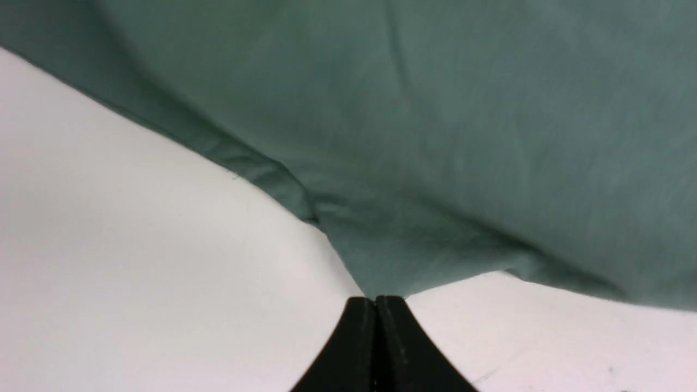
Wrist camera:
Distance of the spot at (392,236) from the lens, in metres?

0.215 metres.

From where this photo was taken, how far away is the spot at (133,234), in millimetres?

240 millimetres.

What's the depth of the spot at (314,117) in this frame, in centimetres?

22.0 centimetres.

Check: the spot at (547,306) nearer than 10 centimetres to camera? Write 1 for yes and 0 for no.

0

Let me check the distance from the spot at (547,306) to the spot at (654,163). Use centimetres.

6.8 centimetres.

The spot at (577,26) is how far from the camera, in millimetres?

197 millimetres.

